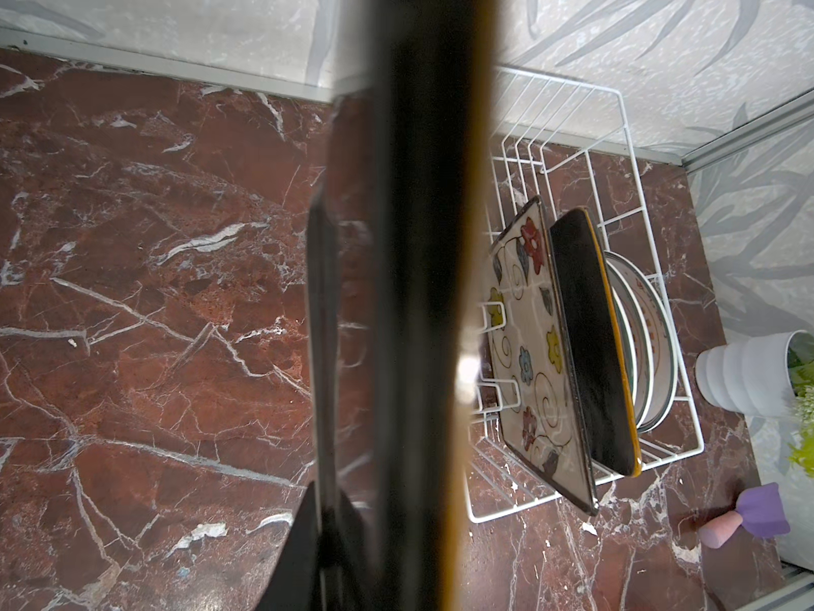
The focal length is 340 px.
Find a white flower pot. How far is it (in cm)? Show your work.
Position in the image: (742, 370)
Opposite edges: (743, 413), (751, 338)
Span in the image = sqrt((751 - 743)^2 + (413 - 338)^2) = 75 px
Actual span: about 11.0 cm
Depth = focal length * actual span / span in the image = 340 * 11.0 / 75 = 49.9 cm
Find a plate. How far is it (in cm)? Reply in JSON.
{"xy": [650, 304], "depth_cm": 32.9}
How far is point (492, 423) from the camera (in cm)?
45.4
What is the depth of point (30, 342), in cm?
32.1
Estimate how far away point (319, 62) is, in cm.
45.4
